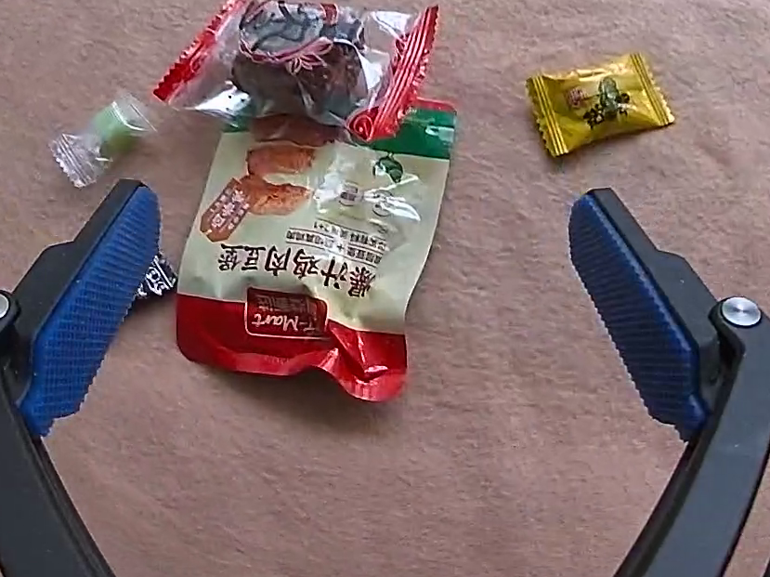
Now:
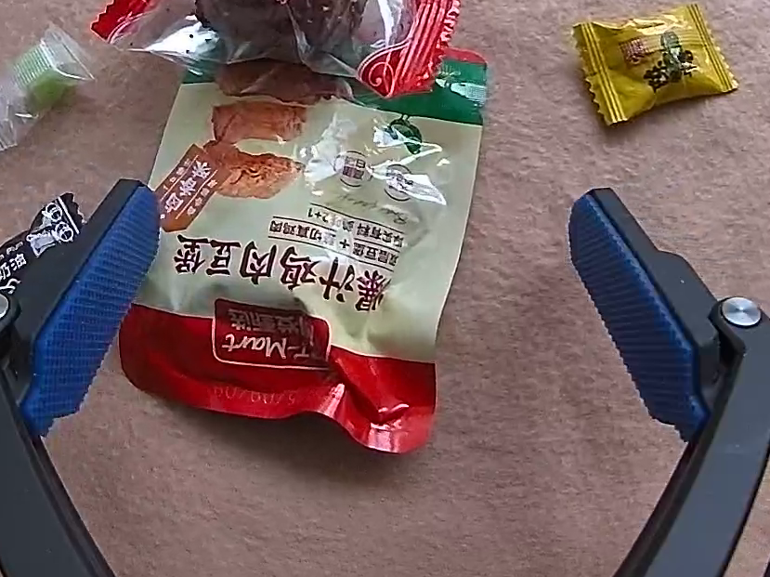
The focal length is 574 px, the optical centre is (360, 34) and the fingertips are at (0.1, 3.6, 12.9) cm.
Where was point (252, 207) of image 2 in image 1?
[275, 222]
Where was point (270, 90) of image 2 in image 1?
[289, 136]
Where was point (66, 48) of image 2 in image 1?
[132, 107]
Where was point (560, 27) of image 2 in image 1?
[518, 79]
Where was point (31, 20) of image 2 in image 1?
[102, 85]
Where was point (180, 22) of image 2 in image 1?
[221, 86]
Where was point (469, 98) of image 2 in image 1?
[440, 138]
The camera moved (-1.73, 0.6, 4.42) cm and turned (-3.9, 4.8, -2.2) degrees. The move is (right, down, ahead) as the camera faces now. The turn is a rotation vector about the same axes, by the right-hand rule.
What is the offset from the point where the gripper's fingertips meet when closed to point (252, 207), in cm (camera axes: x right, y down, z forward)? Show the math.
Same point in image 1: (275, 222)
Lens distortion: small
Corrected for the turn = (275, 222) rotated by (3.9, -4.8, 2.2) degrees = (221, 178)
Parallax in x = 221 - 252 = -31 px
Pixels from centre = 221 - 360 = -139 px
Depth = (focal length * move right - pixels from centre * move ahead) / parallax = (574 * (-1.73) - (-139) * 4.42) / (-31) = (-993.02 - (-614.38)) / (-31) = -378.64 / (-31) = 12.2 cm
Right of the camera ≈ -2.4 cm
Down from the camera ≈ 3.9 cm
Offset = (right, down, depth) - fingertips = (-2.4, 3.9, 12.2) - (0.1, 3.6, 12.9) = (-2.5, 0.3, -0.7) cm
Between the fingers? maybe
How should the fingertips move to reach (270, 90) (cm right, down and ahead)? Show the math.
Same point in image 1: (289, 136)
Lens distortion: small
Corrected for the turn = (289, 136) rotated by (3.9, -4.8, 2.2) degrees = (237, 94)
Parallax in x = 237 - 270 = -33 px
Pixels from centre = 237 - 360 = -123 px
Depth = (focal length * move right - pixels from centre * move ahead) / parallax = (574 * (-1.73) - (-123) * 4.42) / (-33) = (-993.02 - (-543.66)) / (-33) = -449.36 / (-33) = 13.6 cm
Right of the camera = (x - centre x) * depth / focal length = (270 - 360) * 13.6 / 574 = -2.1 cm
Down from the camera = (y - centre y) * depth / focal length = (90 - 34) * 13.6 / 574 = 1.3 cm
Offset = (right, down, depth) - fingertips = (-2.1, 1.3, 13.6) - (0.1, 3.6, 12.9) = (-2.2, -2.3, 0.7) cm
Between the fingers? no
